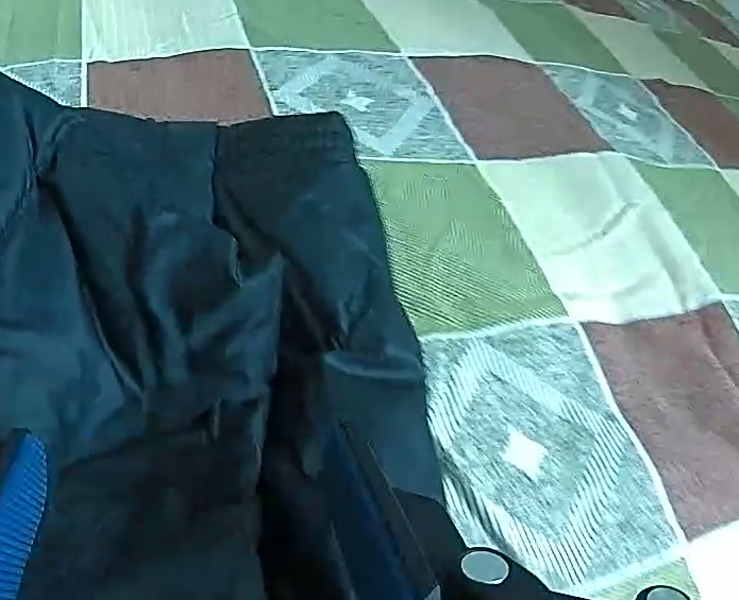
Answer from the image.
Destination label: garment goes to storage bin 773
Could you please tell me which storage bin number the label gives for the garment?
Storage bin 773
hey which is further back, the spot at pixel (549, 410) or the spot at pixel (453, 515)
The spot at pixel (549, 410)
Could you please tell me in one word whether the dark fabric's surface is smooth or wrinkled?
Wrinkled
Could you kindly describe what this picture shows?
A dark garment with a gathered waistband lies on a multicoloured checked cloth, with parts of a gripper visible at the bottom of the view.
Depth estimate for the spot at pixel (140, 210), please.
172 mm
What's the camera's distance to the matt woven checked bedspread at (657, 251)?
271 mm
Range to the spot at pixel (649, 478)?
194 mm
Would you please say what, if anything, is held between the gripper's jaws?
Nothing can be seen held between the gripper's jaws.
